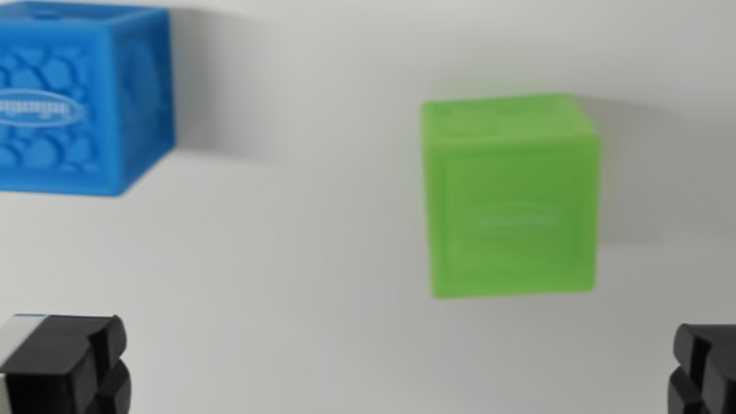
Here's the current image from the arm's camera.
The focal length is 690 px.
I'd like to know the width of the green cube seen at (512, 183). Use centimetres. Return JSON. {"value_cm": 5.2}
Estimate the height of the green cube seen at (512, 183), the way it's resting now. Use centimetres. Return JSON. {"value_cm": 5.3}
